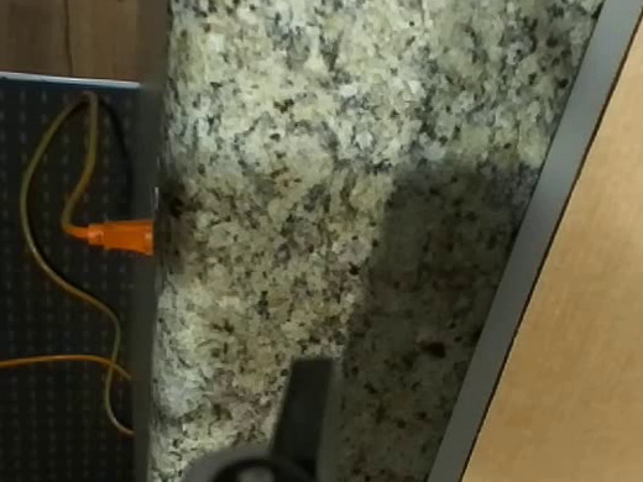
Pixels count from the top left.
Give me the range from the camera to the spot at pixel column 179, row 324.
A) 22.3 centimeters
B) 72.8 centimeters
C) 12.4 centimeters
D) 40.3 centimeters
D) 40.3 centimeters
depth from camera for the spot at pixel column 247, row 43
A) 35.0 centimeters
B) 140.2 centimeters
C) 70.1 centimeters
A) 35.0 centimeters
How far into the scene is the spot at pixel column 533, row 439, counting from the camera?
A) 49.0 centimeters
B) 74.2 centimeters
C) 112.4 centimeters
A) 49.0 centimeters
